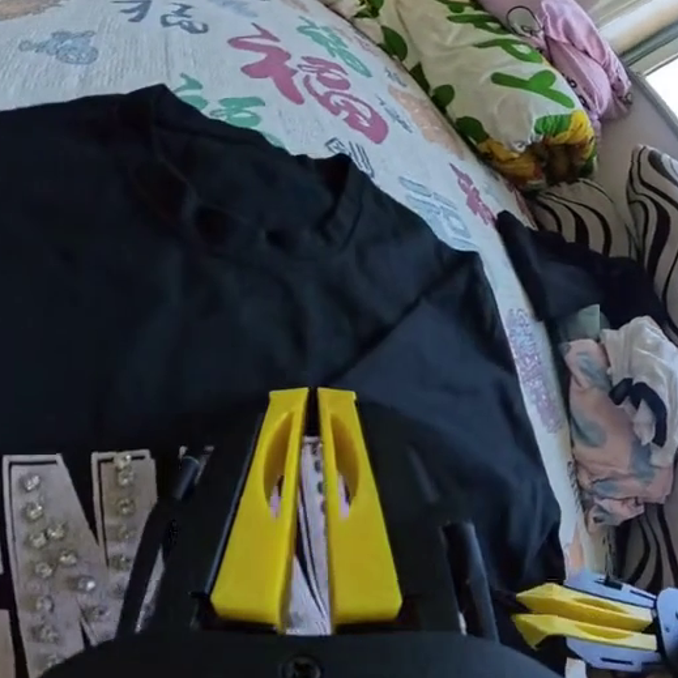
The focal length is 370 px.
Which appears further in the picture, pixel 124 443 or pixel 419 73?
pixel 419 73

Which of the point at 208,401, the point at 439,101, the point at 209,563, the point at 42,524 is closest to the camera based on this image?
the point at 209,563

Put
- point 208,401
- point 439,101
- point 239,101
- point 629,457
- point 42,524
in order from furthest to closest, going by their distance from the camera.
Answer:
point 439,101 > point 629,457 > point 239,101 > point 208,401 > point 42,524

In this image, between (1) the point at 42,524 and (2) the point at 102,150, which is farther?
(2) the point at 102,150

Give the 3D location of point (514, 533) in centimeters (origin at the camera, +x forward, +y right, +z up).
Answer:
(25.5, 14.8, -15.5)

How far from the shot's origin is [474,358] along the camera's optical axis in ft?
0.997

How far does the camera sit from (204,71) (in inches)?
10.71

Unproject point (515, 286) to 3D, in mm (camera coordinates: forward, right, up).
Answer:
(496, 254, 79)

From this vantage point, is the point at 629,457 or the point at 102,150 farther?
the point at 629,457

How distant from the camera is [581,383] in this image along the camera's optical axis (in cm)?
47.1

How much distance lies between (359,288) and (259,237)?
78mm

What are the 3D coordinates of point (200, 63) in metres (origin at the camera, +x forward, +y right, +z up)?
(0.276, -0.123, 0.263)

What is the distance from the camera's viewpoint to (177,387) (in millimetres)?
153

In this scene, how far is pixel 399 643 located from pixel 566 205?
1017mm

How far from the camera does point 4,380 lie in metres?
0.110

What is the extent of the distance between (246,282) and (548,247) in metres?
0.632

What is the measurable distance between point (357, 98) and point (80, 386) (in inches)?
18.88

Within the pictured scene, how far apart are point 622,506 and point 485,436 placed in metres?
0.378

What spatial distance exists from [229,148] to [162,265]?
10.8cm

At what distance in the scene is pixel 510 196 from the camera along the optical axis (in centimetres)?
76.5

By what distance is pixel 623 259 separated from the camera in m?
0.600

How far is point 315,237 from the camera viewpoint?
0.243 m

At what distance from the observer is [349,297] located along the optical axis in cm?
24.0
